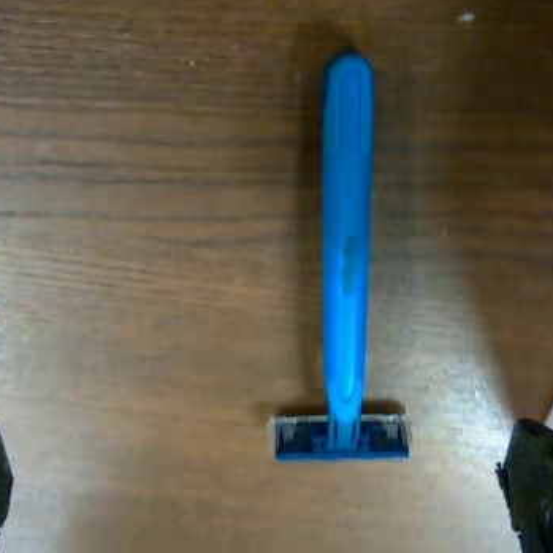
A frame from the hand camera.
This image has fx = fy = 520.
- the blue razor located at (349, 434) forward separation from the gripper tips along the approach axis: 38 mm
- the blue razor located at (349, 434) offset left or right of the gripper: 26 mm to the right
